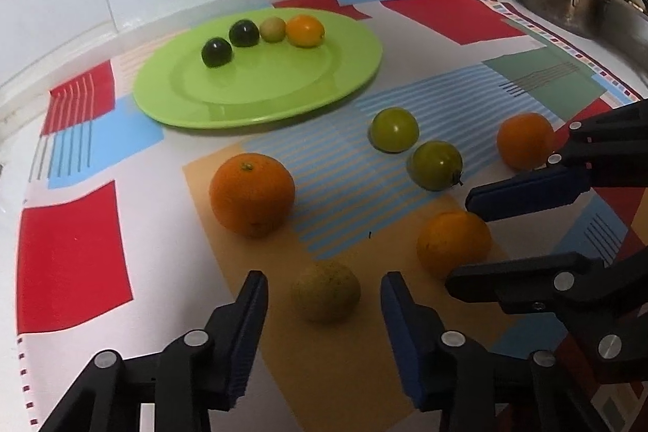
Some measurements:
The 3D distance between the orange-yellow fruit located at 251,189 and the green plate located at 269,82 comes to fourteen centimetres.
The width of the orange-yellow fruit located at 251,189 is four centimetres.
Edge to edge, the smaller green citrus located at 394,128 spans three centimetres.
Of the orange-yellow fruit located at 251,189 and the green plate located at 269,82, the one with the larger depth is the green plate.
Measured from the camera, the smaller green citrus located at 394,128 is eighteen centimetres away.
